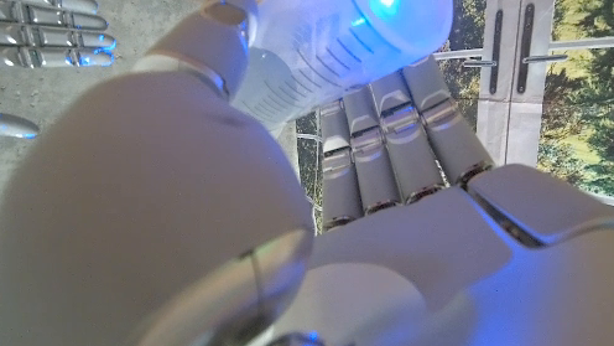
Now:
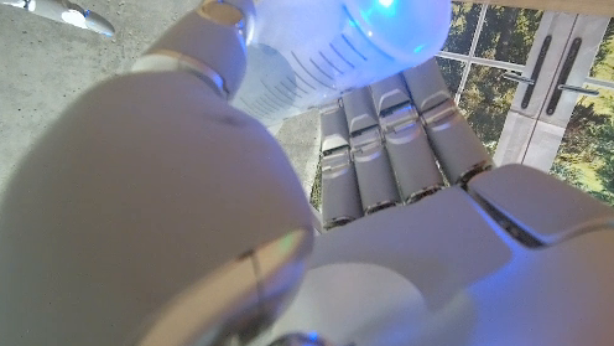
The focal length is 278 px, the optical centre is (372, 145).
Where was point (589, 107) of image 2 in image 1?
[561, 73]
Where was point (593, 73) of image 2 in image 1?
[556, 37]
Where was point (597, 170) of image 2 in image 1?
[588, 140]
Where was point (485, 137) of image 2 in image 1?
hidden
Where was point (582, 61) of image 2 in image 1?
[540, 27]
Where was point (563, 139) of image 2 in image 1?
[543, 115]
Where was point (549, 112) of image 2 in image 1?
[520, 90]
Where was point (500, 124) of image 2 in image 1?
[473, 117]
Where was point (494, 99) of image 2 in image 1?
[461, 92]
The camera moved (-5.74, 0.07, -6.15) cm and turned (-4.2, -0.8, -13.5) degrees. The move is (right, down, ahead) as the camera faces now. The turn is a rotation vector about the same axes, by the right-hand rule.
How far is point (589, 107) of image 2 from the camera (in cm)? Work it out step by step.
Same point in image 1: (561, 73)
Lens distortion: small, but non-square pixels can throw off triangulation
Depth by eye ≈ 46.1 cm
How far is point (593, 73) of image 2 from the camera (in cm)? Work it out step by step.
Same point in image 1: (556, 37)
Lens distortion: small, but non-square pixels can throw off triangulation
Depth by eye ≈ 45.8 cm
